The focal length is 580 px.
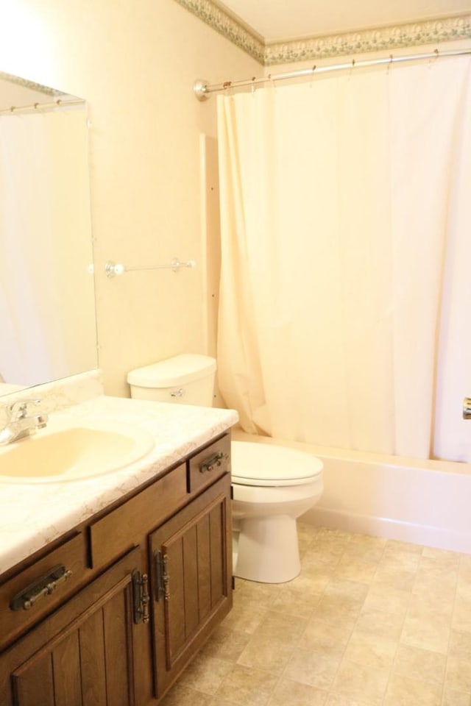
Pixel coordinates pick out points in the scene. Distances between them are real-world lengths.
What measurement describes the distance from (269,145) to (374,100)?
472 mm

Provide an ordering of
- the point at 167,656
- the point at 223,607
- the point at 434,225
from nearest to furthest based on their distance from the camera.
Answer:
1. the point at 167,656
2. the point at 223,607
3. the point at 434,225

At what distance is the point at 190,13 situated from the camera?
2400 millimetres

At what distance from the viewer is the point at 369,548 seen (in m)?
2.46

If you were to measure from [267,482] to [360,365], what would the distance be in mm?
782

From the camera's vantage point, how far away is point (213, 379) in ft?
7.73

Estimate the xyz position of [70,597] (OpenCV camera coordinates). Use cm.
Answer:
(-32, 48, 114)

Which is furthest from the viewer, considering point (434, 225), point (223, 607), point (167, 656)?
point (434, 225)

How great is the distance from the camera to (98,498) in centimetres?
116

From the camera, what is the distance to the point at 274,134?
254 centimetres

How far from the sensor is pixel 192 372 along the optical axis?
218 cm

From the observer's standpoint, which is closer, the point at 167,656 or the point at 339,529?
the point at 167,656

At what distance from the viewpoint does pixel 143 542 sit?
4.53 ft

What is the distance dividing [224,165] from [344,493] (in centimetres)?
156

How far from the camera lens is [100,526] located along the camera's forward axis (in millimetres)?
1203

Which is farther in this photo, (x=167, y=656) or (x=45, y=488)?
(x=167, y=656)

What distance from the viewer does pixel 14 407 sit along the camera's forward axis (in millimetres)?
1526

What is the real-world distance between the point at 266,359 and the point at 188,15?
4.88ft

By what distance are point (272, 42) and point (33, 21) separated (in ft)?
5.65

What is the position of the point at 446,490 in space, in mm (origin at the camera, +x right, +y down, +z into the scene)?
(868, 565, 2404)

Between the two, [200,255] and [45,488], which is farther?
[200,255]

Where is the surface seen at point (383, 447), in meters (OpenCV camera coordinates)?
(0.66, 0.43, 2.62)

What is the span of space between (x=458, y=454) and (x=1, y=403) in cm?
189
